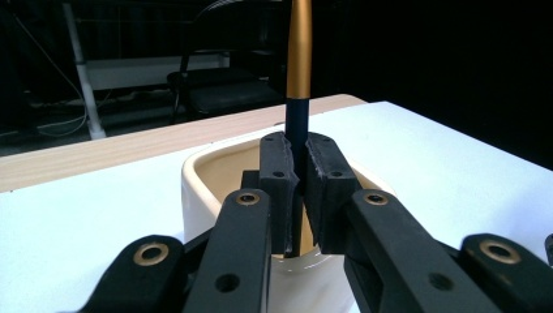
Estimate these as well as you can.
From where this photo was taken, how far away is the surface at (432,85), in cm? 104.4 centimeters
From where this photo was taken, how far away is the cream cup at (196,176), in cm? 12.7 centimeters
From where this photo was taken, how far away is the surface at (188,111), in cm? 106.6 centimeters
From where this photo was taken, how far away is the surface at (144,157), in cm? 35.6 centimeters
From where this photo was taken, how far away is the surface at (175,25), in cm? 179.2 centimeters
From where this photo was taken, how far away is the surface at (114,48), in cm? 165.5 centimeters
